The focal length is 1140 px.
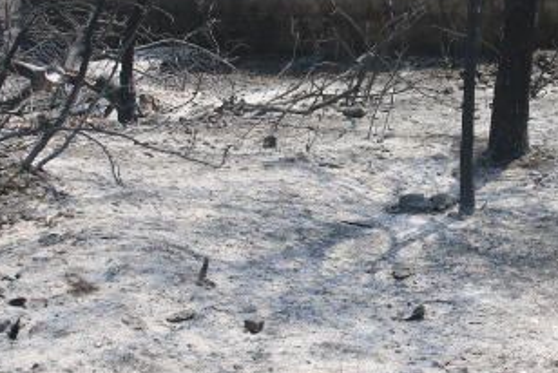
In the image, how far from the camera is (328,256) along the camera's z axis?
6906mm

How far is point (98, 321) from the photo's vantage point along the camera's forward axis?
5.61m

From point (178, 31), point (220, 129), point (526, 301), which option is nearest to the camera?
point (526, 301)

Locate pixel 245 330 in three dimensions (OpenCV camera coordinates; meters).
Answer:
(-0.16, 0.70, 5.71)

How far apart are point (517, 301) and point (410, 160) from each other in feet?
10.9

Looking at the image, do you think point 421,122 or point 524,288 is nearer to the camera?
point 524,288

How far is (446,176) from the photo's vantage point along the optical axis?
29.3 ft

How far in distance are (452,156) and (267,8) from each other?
831 centimetres

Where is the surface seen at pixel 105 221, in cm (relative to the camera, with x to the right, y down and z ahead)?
(-101, 20, 690)

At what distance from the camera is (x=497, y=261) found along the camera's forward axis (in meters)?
6.87

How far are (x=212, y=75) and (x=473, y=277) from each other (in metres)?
7.90

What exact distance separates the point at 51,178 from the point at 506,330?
133 inches

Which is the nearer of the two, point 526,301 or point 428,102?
point 526,301

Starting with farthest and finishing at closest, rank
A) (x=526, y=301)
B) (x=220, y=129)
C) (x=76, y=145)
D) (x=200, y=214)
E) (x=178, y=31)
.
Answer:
(x=178, y=31)
(x=220, y=129)
(x=76, y=145)
(x=200, y=214)
(x=526, y=301)

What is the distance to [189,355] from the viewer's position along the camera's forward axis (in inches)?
211

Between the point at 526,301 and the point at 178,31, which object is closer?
the point at 526,301

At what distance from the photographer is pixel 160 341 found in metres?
5.49

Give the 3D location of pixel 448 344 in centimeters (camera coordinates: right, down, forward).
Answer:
(83, 78, 561)

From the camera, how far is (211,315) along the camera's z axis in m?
5.84

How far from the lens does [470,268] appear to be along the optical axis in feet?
22.2

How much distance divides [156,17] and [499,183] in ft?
33.6

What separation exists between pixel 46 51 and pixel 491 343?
19.6 ft

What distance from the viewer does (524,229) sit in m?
7.47
